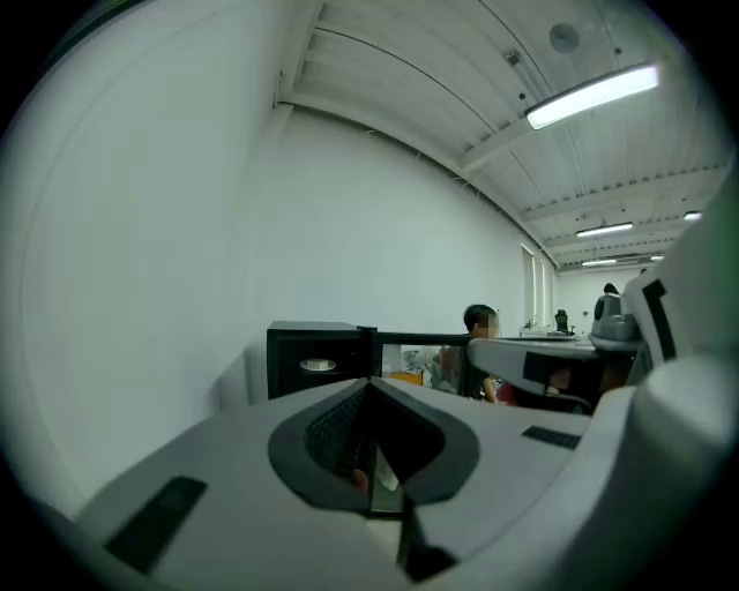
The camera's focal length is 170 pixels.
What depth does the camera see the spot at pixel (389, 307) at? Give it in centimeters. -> approximately 122.1 cm
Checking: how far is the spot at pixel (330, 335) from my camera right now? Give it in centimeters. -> approximately 56.8 cm
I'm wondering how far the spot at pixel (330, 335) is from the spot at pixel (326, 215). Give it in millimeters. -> approximately 821 mm
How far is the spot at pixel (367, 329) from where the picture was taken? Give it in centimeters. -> approximately 62.2 cm
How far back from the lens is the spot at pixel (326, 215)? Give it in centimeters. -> approximately 104.6 cm
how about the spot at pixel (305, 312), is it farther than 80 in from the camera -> no
